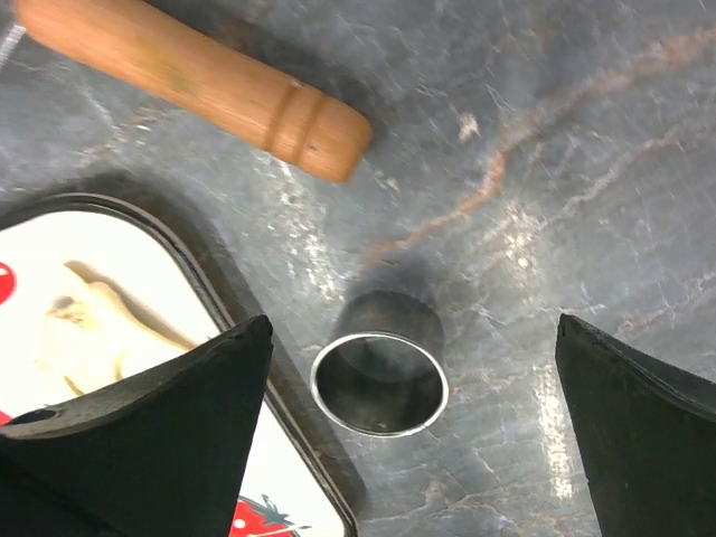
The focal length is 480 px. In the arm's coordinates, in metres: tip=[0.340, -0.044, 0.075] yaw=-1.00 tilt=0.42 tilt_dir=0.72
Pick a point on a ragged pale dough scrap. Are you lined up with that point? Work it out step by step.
Ragged pale dough scrap: pixel (101, 346)
Spot straight below the gripper: (425, 237)
Gap right in the image ~ -0.163 m
Gap up in the image ~ -0.061 m
Image right, in the arm's axes = (cos(yaw), sin(yaw)) = (cos(-1.00), sin(-1.00)) = (0.540, -0.841)
Image up, in the arm's axes = (-sin(yaw), cos(yaw)) = (0.841, 0.540)
Move = gap right * image right + gap up * image up = -0.163 * (0.540, -0.841) + (-0.061) * (0.841, 0.540) = (-0.139, 0.104) m
New position = tip + move = (0.340, -0.044) + (-0.139, 0.104) = (0.201, 0.060) m
Length of the move = sqrt((-0.139)**2 + 0.104**2) = 0.174 m
Lined up (within 0.02 m)? 0.174 >= 0.02, so no
